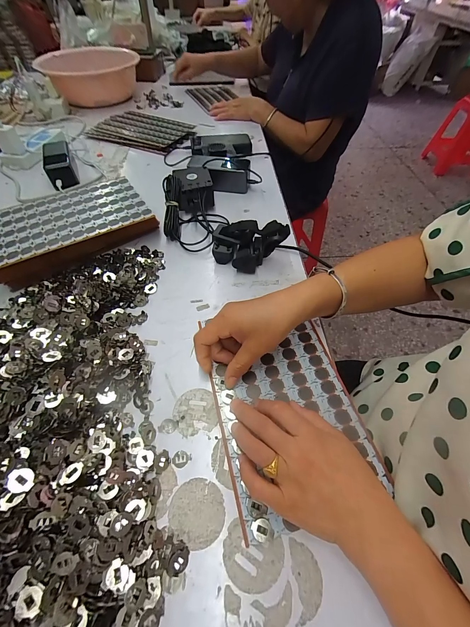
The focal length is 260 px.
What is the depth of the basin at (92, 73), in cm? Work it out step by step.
Edge pixels: (32, 62), (139, 62)
Actual span ≈ 38.2 cm
Span in the image = 139 − 32 = 107 px
Distance = focal length × actual span / span in the image = 260 × 38.2 / 107 = 92.8 cm
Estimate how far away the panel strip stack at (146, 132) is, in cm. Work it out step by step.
Edge pixels: (85, 134), (195, 126)
Actual span ≈ 32.1 cm
Span in the image = √((195 − 85)² + (134 − 126)²) = 110 px
Distance = focal length × actual span / span in the image = 260 × 32.1 / 110 = 75.9 cm
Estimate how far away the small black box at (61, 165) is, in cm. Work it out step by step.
Edge pixels: (51, 141), (67, 189)
Actual span ≈ 11.5 cm
Span in the image = √((67 − 51)² + (189 − 141)²) = 51 px
Distance = focal length × actual span / span in the image = 260 × 11.5 / 51 = 58.6 cm
